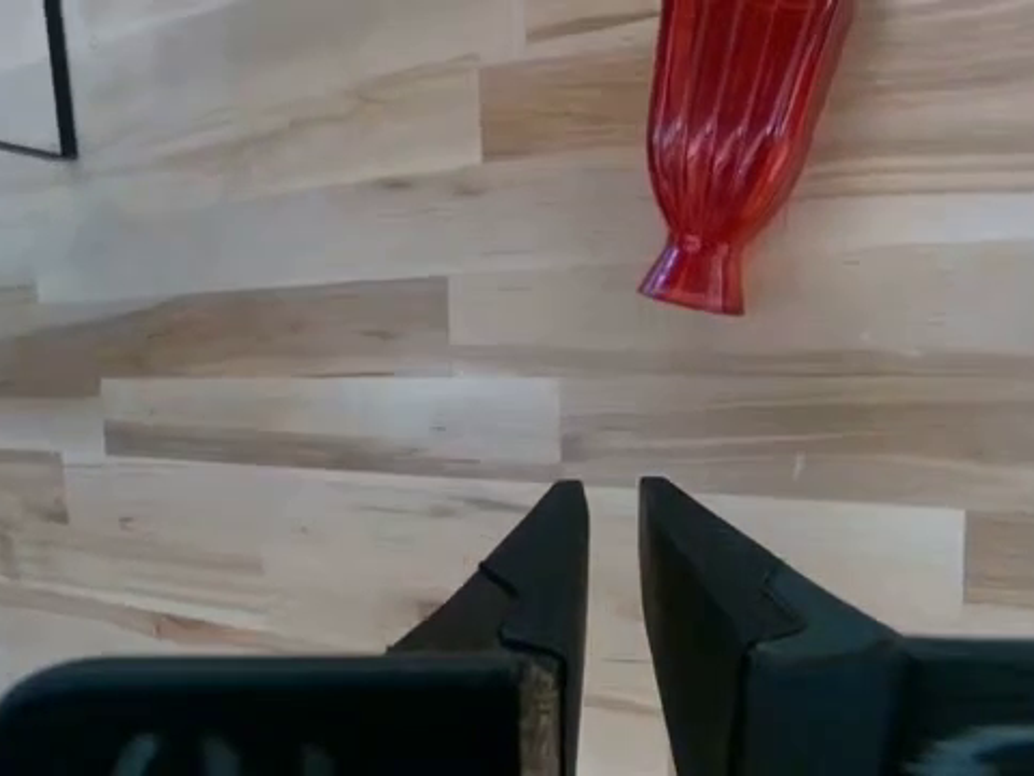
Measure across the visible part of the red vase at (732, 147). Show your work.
Real size ≈ 4.7 cm
Endpoints: (649, 134), (802, 159)
Apparent size = √((802 − 649)² + (159 − 134)²) = 155 px
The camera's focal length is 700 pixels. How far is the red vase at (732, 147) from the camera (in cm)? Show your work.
Distance = focal length × real size / apparent size = 700 × 4.7 / 155 = 21.2 cm
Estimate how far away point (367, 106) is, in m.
0.305
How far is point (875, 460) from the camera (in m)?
0.239
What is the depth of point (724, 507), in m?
0.262
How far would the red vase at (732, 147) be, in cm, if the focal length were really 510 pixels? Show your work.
Distance = focal length × real size / apparent size = 510 × 4.7 / 155 = 15.5 cm
